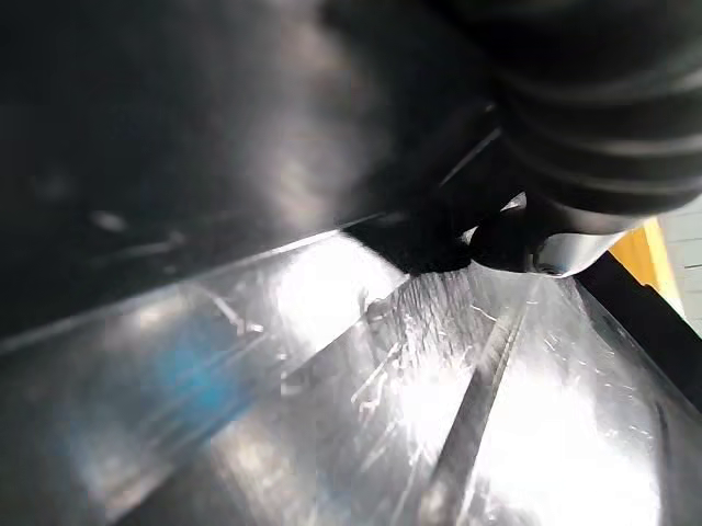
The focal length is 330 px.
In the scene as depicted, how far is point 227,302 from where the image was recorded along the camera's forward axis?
0.061 m

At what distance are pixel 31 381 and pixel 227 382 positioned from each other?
0.025 metres

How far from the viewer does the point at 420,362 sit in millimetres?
81

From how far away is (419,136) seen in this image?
7.0cm

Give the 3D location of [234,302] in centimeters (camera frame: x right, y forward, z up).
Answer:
(-2.4, 6.2, -0.5)

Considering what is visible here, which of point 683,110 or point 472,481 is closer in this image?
point 683,110

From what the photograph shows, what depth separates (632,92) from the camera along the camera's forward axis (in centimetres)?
4.4

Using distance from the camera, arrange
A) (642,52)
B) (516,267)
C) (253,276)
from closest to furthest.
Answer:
(642,52) → (253,276) → (516,267)

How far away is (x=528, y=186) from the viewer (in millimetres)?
67

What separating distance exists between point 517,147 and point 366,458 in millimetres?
64

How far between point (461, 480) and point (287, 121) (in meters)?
0.075

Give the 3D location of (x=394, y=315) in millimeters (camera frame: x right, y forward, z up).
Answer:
(8, 82, -10)

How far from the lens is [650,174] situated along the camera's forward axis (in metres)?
0.049

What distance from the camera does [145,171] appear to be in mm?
43

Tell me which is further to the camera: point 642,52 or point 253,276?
point 253,276

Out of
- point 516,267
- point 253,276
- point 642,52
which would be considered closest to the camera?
point 642,52

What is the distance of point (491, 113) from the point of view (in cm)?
6.5

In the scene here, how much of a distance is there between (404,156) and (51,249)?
0.219ft

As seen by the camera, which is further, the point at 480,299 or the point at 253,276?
the point at 480,299

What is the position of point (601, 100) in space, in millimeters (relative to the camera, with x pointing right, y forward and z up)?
(33, 46, 24)

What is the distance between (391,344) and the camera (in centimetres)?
8.0

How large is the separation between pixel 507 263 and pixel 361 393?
0.053 meters

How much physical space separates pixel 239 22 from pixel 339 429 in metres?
0.065
